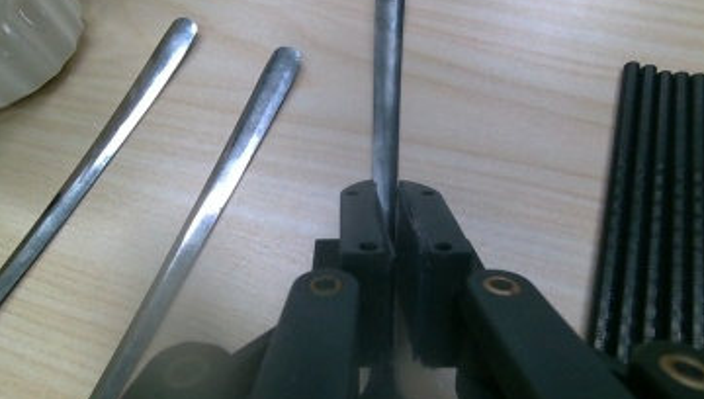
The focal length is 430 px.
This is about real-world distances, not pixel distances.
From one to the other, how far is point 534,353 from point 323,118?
95mm

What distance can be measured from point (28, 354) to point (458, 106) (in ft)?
0.443

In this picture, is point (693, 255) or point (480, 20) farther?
point (480, 20)

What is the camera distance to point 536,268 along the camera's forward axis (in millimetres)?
111

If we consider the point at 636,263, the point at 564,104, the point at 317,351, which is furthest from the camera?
the point at 564,104

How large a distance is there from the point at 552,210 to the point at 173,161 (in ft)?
0.362

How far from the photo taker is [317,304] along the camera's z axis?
0.063 meters

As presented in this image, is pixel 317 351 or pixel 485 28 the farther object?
pixel 485 28

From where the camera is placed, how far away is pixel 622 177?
118 millimetres

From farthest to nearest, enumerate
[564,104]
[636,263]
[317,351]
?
[564,104], [636,263], [317,351]

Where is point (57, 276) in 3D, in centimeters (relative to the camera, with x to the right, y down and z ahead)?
(-7.9, 2.1, 11.3)

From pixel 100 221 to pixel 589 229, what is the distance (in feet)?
0.444

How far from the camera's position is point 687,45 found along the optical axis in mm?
140

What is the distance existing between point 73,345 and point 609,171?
0.151 m

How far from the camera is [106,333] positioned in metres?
0.107

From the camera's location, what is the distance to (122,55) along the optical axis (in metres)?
0.143

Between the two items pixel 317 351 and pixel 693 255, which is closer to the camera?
pixel 317 351

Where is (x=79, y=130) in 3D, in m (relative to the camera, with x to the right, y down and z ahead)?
(-0.086, -0.022, 0.132)

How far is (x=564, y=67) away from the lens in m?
0.137

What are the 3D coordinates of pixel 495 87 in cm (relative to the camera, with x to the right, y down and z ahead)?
(4.6, -3.6, 13.5)

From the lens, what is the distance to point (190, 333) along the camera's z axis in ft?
0.350

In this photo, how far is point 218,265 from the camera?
0.372ft

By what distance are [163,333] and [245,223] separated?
34 millimetres
